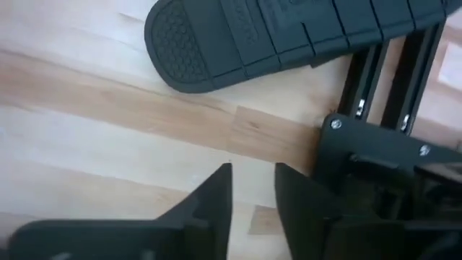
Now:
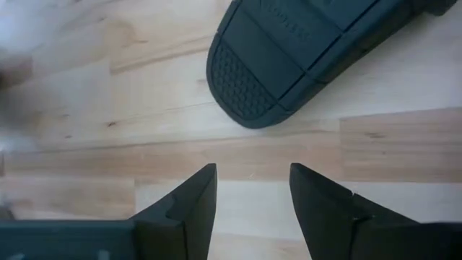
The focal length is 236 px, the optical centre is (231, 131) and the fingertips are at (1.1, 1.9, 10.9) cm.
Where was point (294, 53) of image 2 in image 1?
[240, 48]
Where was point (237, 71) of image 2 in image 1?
[183, 35]
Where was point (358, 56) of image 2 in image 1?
[274, 72]
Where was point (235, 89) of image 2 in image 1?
[174, 50]
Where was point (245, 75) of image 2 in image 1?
[190, 42]
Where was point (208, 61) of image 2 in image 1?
[155, 8]
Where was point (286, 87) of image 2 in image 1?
[224, 71]
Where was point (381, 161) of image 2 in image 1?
[252, 143]
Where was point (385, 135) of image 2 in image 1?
[259, 127]
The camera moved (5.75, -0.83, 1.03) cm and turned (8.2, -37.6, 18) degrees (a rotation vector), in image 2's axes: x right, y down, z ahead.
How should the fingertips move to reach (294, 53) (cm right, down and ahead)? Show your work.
Same point in image 1: (240, 48)
Lens distortion: small
Corrected for the turn = (240, 48) rotated by (-8.2, 37.6, -18) degrees = (389, 44)
Parallax in x = 389 − 294 = 95 px
Pixels from centre = 389 − 231 = 158 px
Depth = (focal length × move right − pixels from centre × move ahead) ÷ parallax = (236 × 5.75 − 158 × 1.03) ÷ 95 = (1357 − 162.74) ÷ 95 = 1194.26 ÷ 95 = 12.6 cm
Right of the camera = (x − centre x) × depth ÷ focal length = (294 − 231) × 12.6 ÷ 236 = 3.4 cm
Down from the camera = (y − centre y) × depth ÷ focal length = (53 − 131) × 12.6 ÷ 236 = -4.2 cm
Offset = (right, down, depth) − fingertips = (3.4, -4.2, 12.6) − (1.1, 1.9, 10.9) = (2.3, -6.1, 1.7) cm
Between the fingers? no
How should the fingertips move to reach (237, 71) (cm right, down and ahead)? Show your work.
Same point in image 1: (183, 35)
Lens distortion: small
Corrected for the turn = (183, 35) rotated by (-8.2, 37.6, -18) degrees = (319, 64)
Parallax in x = 319 − 237 = 82 px
Pixels from centre = 319 − 231 = 88 px
Depth = (focal length × move right − pixels from centre × move ahead) ÷ parallax = (236 × 5.75 − 88 × 1.03) ÷ 82 = (1357 − 90.64) ÷ 82 = 1266.36 ÷ 82 = 15.4 cm
Right of the camera = (x − centre x) × depth ÷ focal length = (237 − 231) × 15.4 ÷ 236 = 0.4 cm
Down from the camera = (y − centre y) × depth ÷ focal length = (71 − 131) × 15.4 ÷ 236 = -3.9 cm
Offset = (right, down, depth) − fingertips = (0.4, -3.9, 15.4) − (1.1, 1.9, 10.9) = (-0.7, -5.8, 4.5) cm
Between the fingers? no
